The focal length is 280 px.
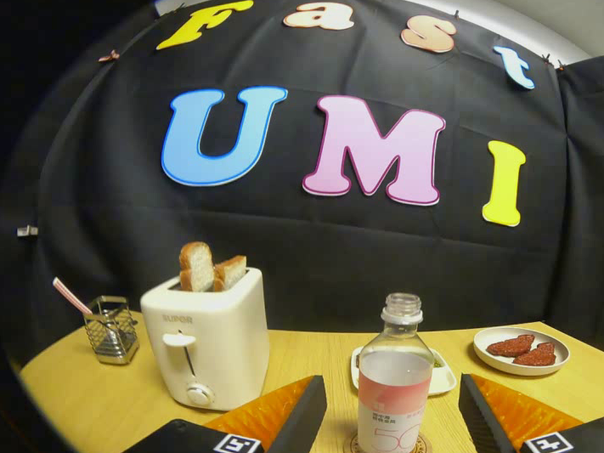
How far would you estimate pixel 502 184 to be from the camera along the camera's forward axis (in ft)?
2.198

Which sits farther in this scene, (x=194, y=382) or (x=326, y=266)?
(x=326, y=266)

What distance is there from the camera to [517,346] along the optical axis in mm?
352

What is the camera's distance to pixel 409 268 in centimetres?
63.6

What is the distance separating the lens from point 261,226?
0.616 meters

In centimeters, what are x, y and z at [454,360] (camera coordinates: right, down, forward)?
(24.4, 26.2, 36.5)

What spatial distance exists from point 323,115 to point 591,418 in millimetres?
850

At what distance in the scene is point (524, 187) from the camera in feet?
2.228

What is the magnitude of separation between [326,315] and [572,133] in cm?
125.7

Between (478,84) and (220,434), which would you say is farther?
(478,84)

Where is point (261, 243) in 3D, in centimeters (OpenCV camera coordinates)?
(-9.1, 4.0, 61.5)

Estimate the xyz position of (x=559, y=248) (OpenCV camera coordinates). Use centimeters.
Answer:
(91.7, 5.9, 69.0)

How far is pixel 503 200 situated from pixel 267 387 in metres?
0.816

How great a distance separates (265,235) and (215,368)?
15.57 inches

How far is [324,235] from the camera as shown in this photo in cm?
62.3

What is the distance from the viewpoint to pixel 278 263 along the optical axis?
0.615 metres

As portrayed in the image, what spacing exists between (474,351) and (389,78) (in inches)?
31.84

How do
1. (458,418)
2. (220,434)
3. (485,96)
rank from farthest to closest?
(485,96) → (458,418) → (220,434)

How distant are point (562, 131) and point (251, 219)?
122.3 cm

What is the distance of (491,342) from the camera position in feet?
1.322

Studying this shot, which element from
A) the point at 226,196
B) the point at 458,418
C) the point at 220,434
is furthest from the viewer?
the point at 226,196

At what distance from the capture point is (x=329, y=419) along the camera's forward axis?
0.232 m
